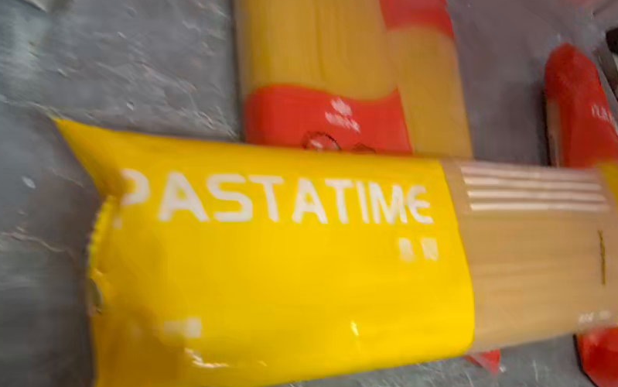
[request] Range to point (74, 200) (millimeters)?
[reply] 185 mm
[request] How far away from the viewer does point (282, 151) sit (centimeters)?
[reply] 19.2 cm
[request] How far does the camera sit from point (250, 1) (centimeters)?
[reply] 26.7 cm
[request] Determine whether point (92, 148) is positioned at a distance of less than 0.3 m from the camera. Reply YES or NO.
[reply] YES
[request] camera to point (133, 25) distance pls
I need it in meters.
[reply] 0.238 m
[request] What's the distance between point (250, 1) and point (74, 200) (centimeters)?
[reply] 13.2 cm
